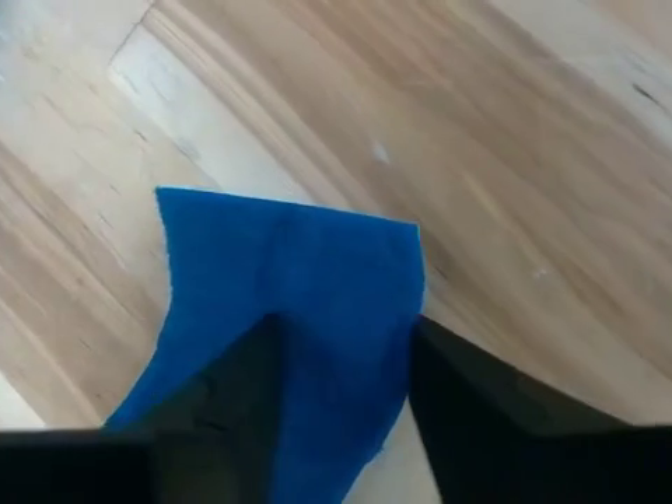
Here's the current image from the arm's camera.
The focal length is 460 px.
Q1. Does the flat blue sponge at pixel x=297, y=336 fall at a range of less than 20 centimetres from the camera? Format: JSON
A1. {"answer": true}

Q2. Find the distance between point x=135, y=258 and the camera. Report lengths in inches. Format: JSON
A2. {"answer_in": 4.6}

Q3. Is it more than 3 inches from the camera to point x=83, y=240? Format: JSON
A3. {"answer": true}

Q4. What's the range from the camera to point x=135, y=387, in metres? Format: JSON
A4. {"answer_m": 0.117}

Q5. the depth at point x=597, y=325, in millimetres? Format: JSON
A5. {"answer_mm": 101}

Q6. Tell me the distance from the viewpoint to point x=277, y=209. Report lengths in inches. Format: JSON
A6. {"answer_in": 4.2}

